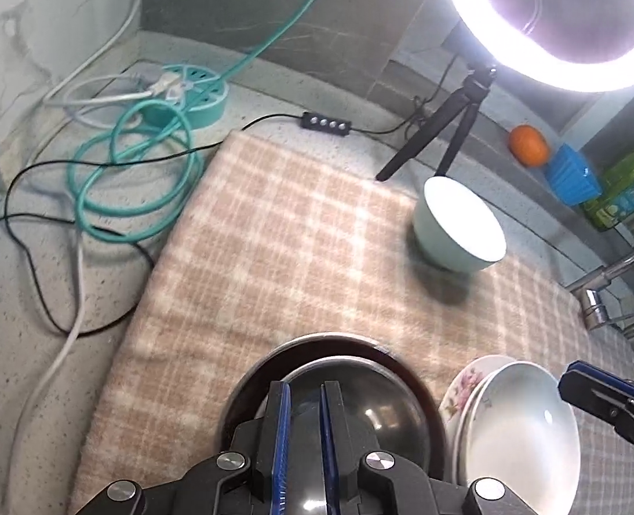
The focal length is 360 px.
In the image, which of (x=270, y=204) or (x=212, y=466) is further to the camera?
(x=270, y=204)

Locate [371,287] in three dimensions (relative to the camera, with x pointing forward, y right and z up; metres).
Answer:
(0.322, 0.049, -0.026)

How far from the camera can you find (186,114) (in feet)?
1.237

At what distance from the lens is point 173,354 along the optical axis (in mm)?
235

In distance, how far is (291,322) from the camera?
0.913 feet

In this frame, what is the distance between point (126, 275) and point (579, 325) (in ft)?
1.887

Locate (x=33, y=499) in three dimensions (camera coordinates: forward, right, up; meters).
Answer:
(0.156, -0.213, -0.171)

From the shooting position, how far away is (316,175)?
0.376 metres

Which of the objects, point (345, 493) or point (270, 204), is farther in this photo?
point (270, 204)

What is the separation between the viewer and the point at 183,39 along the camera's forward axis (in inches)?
17.14

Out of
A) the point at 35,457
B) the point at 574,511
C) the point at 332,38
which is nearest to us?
the point at 35,457

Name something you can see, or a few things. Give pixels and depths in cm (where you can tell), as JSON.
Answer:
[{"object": "steel bowl", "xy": [370, 426]}, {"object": "dark red plate", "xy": [428, 397]}, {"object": "teal power hub", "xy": [190, 94], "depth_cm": 39.2}, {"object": "floral plate", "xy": [462, 390], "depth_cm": 26.6}]

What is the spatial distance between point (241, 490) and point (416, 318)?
0.909 ft

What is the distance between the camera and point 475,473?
23.6 centimetres

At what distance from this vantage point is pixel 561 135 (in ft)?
1.759

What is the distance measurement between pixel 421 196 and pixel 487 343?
16.4cm

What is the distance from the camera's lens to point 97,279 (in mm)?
272

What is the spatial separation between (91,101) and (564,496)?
1.936ft
